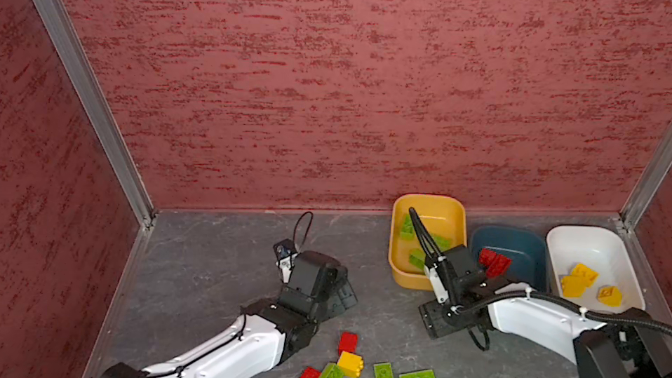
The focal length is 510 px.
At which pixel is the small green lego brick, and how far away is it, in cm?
(384, 375), 94.7 cm
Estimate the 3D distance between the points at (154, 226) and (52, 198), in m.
0.341
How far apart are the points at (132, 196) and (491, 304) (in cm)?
90.4
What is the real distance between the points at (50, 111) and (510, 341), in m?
0.962
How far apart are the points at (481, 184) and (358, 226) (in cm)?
30.8
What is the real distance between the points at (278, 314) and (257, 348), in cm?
7.5
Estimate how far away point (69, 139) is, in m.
0.962
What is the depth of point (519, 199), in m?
1.243
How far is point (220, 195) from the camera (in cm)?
124.4
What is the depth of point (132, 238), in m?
1.237
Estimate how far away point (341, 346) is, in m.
1.004
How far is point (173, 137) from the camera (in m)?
1.108
